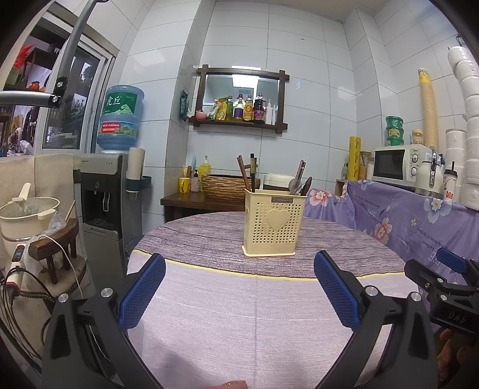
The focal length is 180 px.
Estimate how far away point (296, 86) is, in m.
1.303
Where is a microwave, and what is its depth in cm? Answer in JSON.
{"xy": [388, 158], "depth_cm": 87.7}
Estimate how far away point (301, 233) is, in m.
0.608
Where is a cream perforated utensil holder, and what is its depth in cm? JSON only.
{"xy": [273, 214], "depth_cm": 41.1}
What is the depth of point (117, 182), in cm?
78.3
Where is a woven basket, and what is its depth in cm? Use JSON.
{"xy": [220, 187], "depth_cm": 103.9}
